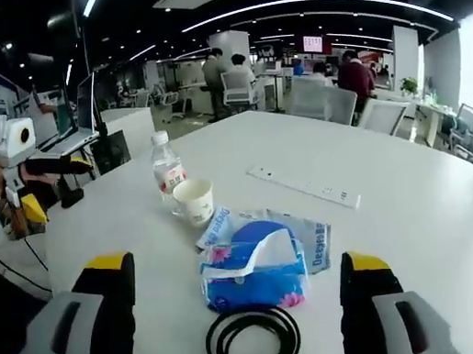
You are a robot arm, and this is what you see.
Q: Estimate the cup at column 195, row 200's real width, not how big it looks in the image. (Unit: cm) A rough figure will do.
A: 7 cm
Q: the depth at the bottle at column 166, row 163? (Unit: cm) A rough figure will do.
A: 36 cm
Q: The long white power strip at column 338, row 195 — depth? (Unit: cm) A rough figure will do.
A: 40 cm
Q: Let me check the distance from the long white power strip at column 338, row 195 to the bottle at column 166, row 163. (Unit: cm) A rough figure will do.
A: 38 cm
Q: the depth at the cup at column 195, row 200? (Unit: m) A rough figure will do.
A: 0.33 m
